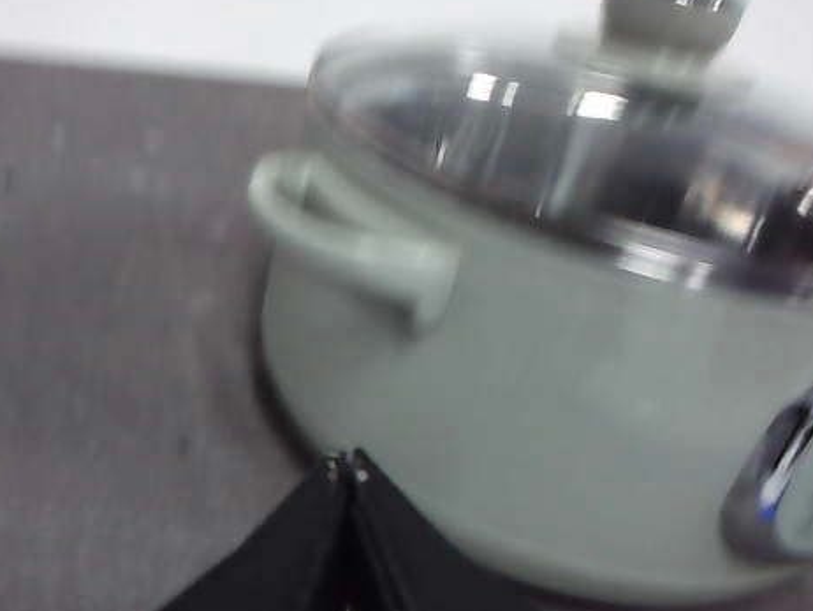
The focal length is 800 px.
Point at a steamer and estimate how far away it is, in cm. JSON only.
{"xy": [562, 402], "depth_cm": 21.5}
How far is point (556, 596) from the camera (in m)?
0.28
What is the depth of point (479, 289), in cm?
21.2
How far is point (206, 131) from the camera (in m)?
0.61
